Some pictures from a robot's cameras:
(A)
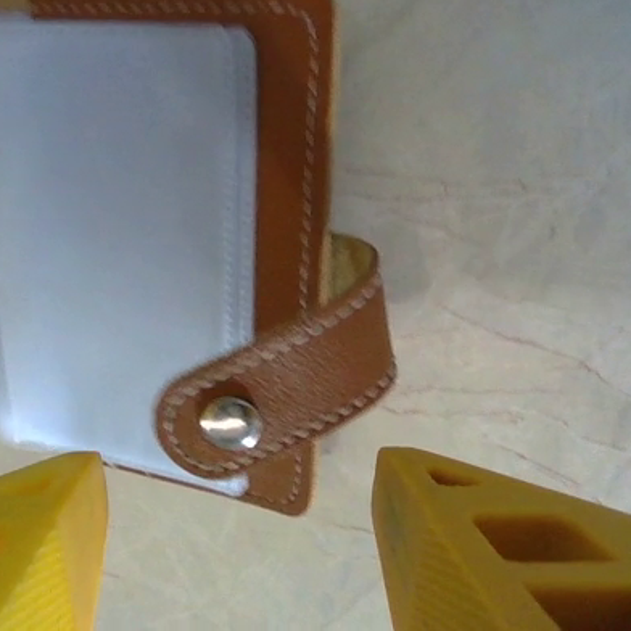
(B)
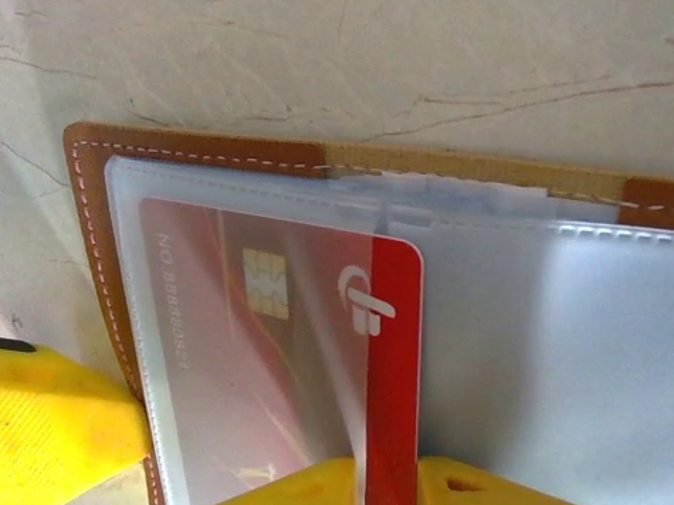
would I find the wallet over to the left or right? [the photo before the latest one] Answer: left
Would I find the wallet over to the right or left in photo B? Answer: right
